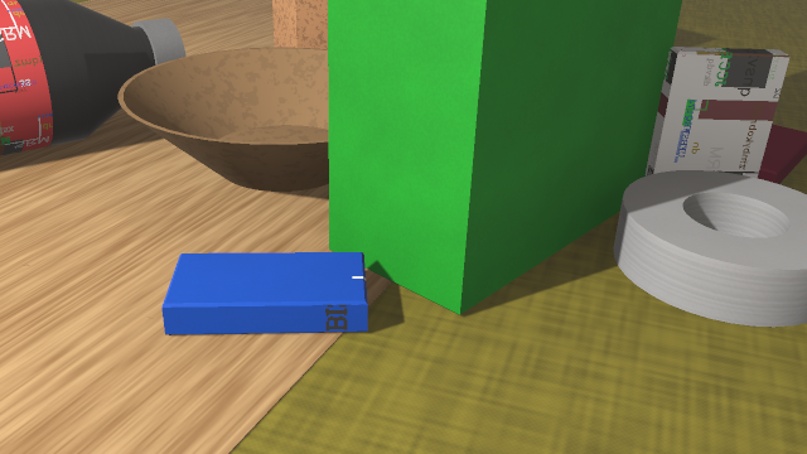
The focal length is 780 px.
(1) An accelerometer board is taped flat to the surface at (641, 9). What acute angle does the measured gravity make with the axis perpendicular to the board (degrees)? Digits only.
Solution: 90
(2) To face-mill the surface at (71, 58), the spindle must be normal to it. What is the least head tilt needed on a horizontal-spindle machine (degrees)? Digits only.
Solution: 21
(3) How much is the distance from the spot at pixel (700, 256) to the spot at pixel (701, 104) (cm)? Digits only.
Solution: 7.5
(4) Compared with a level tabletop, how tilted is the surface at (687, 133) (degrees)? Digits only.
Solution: 90
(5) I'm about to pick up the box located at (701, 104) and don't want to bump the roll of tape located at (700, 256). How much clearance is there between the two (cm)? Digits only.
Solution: 0.6
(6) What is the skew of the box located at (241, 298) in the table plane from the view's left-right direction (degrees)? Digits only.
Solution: 5
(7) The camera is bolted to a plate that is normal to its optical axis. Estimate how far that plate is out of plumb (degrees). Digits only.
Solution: 27
